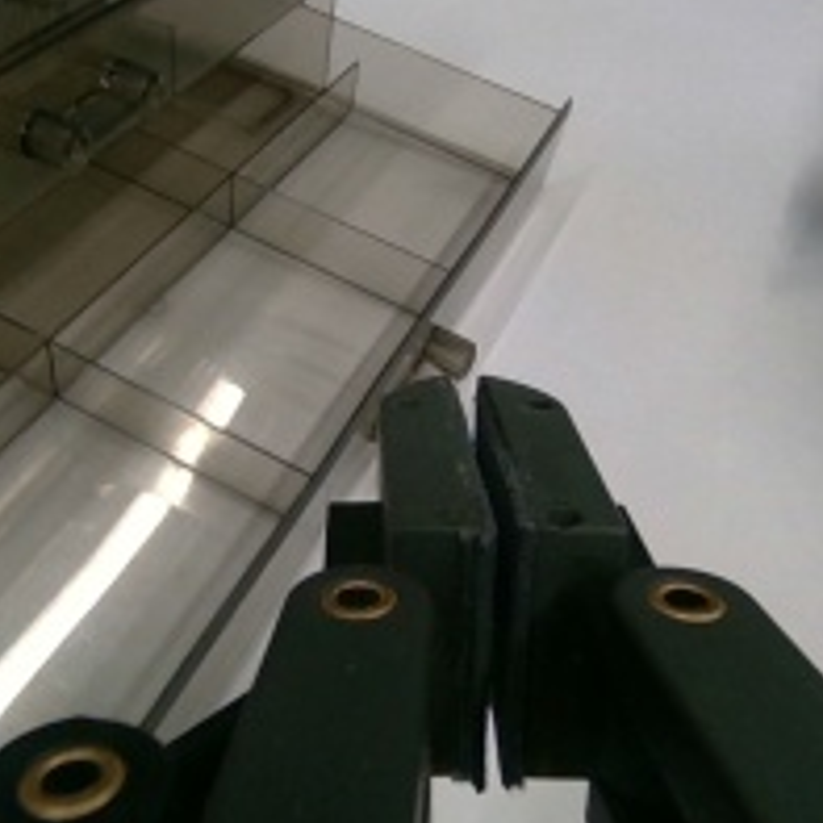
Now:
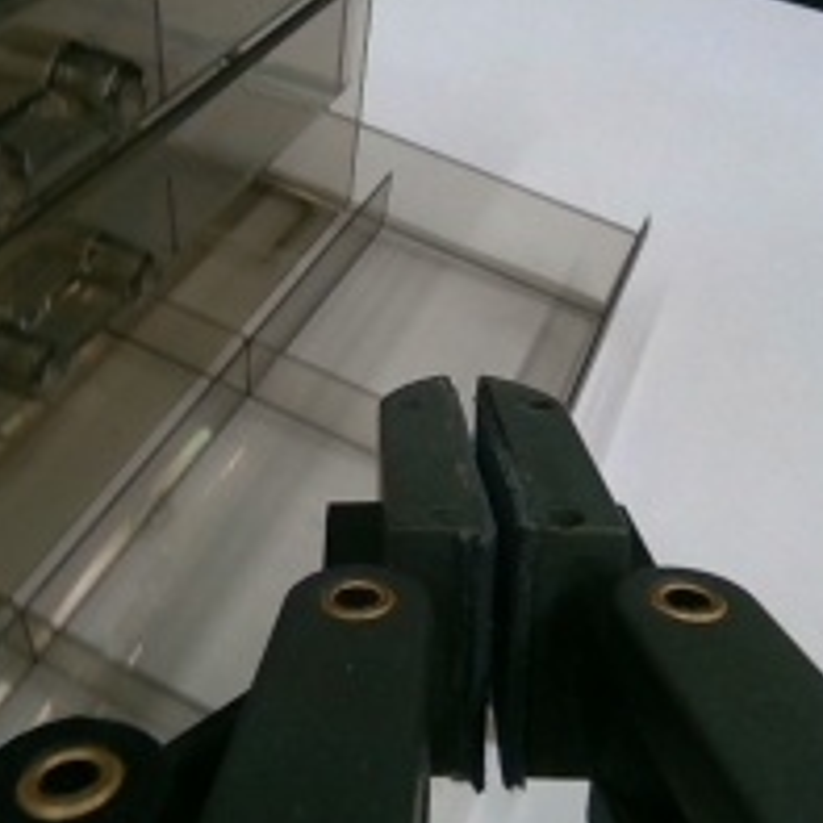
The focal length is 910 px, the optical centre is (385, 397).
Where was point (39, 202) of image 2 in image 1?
[67, 23]
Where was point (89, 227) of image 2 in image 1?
[107, 53]
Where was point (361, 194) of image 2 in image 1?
[331, 80]
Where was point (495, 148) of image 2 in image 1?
[454, 57]
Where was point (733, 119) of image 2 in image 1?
[668, 45]
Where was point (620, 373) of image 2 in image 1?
[545, 232]
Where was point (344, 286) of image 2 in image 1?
[316, 155]
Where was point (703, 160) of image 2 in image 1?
[637, 76]
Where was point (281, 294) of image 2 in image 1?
[262, 158]
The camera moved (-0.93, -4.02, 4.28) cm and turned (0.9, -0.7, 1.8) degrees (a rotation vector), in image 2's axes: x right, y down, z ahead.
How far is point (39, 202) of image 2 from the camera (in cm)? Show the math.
In image 1: (67, 23)
Lens distortion: small
Corrected for the turn = (67, 23) rotated by (-0.9, 0.7, -1.8) degrees = (70, 51)
Parallax in y = 51 - 202 = -151 px
Pixels from centre = 51 - 397 = -346 px
Depth = (focal length · move down - pixels from centre · move ahead) / parallax = (910 · (-4.02) - (-346) · 4.28) / (-151) = (-3658.2 - (-1480.88)) / (-151) = -2177.32 / (-151) = 14.4 cm
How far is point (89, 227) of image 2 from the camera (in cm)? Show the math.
In image 1: (107, 53)
Lens distortion: small
Corrected for the turn = (107, 53) rotated by (-0.9, 0.7, -1.8) degrees = (110, 79)
Parallax in y = 79 - 227 = -148 px
Pixels from centre = 79 - 397 = -318 px
Depth = (focal length · move down - pixels from centre · move ahead) / parallax = (910 · (-4.02) - (-318) · 4.28) / (-148) = (-3658.2 - (-1361.04)) / (-148) = -2297.16 / (-148) = 15.5 cm
